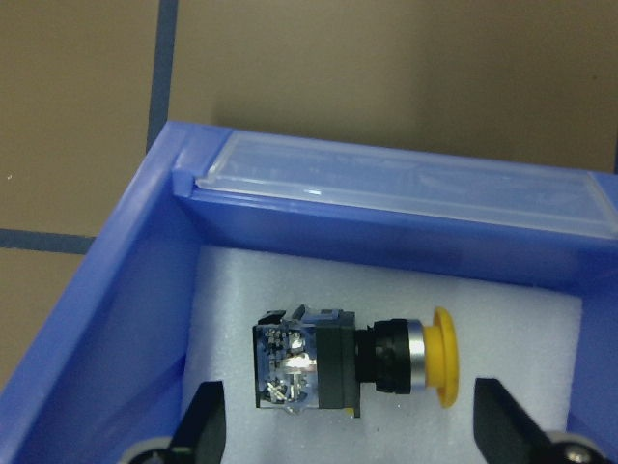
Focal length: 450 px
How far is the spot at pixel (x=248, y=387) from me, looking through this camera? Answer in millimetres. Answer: 203
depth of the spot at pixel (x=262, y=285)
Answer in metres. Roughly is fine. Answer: 0.21
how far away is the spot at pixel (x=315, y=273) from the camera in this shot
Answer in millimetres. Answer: 206
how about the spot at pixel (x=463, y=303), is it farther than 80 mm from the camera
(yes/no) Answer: yes
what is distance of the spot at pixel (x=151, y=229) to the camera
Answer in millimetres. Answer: 155
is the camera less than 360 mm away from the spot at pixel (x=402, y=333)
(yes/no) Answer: yes
